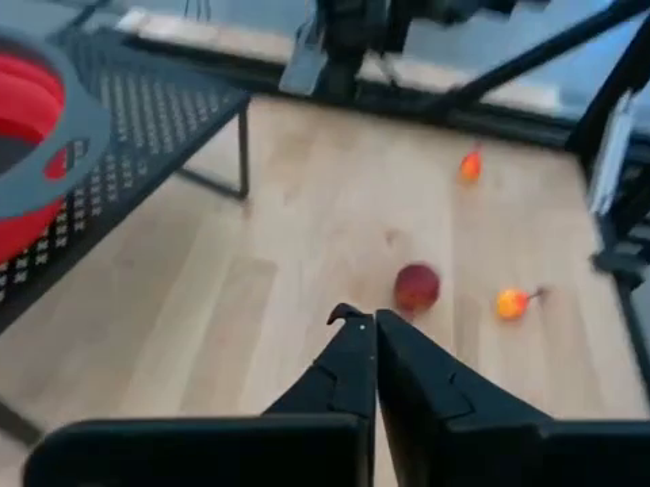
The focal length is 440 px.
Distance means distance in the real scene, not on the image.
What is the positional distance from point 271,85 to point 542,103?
0.414 meters

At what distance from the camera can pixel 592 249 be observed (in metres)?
0.514

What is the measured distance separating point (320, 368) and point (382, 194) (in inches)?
18.78

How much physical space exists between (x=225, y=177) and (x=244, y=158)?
7.6 cm

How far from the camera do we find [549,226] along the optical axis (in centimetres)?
53.0

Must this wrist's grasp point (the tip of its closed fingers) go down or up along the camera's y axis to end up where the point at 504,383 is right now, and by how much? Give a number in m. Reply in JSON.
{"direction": "down", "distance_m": 0.108}

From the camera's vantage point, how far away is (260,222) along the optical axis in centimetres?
49.2

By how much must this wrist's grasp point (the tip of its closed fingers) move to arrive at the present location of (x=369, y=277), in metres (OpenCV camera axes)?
(0.035, 0.016, 0.350)

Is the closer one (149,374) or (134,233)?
(149,374)

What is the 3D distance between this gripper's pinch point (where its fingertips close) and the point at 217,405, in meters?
0.295

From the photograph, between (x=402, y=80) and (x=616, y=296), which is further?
(x=402, y=80)

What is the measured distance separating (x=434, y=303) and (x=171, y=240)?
0.924ft

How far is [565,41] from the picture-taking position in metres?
0.515

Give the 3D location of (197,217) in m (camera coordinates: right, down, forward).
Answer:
(-0.141, -0.029, 0.487)

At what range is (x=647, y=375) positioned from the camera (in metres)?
0.416

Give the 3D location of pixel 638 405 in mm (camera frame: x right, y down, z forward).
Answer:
(289, 149, 396)

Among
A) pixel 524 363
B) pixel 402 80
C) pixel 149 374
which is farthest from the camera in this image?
pixel 402 80

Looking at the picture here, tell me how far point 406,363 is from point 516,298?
15.74 inches

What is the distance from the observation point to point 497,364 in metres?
0.409

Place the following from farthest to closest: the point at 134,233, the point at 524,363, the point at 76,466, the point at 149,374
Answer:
1. the point at 134,233
2. the point at 524,363
3. the point at 149,374
4. the point at 76,466

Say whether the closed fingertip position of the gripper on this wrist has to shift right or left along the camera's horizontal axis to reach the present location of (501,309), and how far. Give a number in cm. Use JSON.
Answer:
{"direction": "right", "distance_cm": 16.7}

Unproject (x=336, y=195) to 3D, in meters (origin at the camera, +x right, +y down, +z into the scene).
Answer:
(0.014, -0.058, 0.529)

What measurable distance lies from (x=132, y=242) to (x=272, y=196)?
161 millimetres

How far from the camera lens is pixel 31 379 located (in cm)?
36.1

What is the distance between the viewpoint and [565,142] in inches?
24.42

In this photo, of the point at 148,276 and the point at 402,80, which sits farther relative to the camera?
the point at 402,80

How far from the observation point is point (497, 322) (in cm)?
43.8
